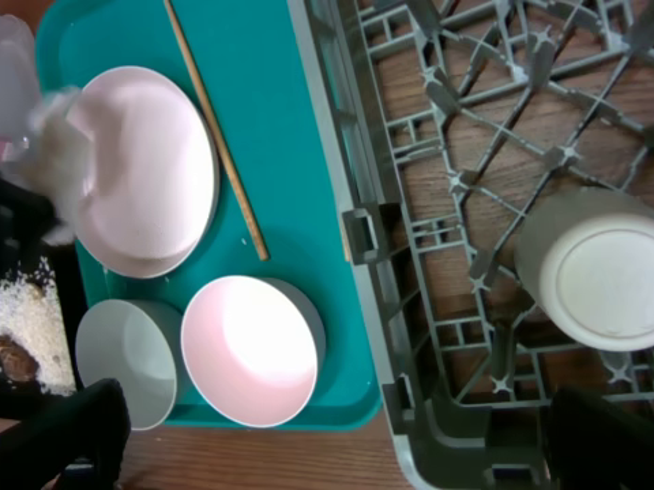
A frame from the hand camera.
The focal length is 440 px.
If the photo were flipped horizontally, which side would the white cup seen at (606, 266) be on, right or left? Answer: left
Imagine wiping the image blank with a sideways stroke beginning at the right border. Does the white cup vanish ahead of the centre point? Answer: yes
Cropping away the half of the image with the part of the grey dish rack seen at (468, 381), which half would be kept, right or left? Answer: left
